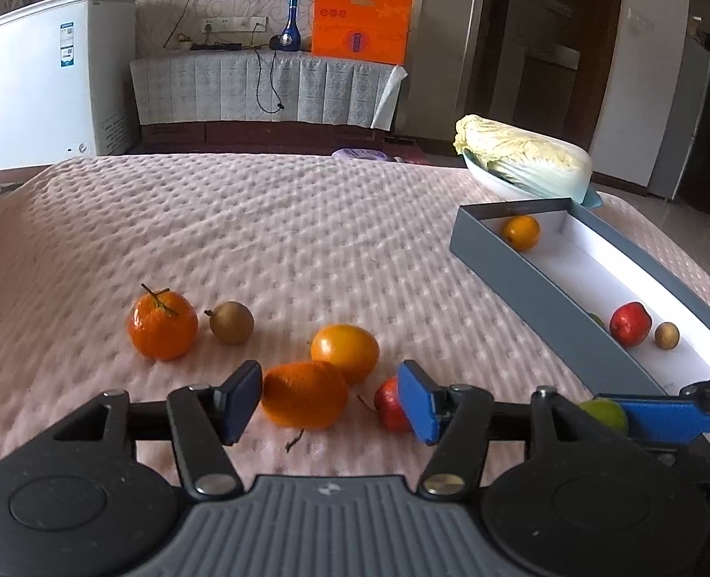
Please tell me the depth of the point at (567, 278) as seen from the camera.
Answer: 12.4 inches
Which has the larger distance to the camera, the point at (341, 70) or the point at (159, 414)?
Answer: the point at (341, 70)
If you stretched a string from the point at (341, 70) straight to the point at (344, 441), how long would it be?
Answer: 63.5 inches
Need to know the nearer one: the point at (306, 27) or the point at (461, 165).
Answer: the point at (306, 27)
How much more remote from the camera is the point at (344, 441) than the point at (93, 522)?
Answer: 5.2 inches
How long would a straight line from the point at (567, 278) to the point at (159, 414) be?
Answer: 13.2 inches
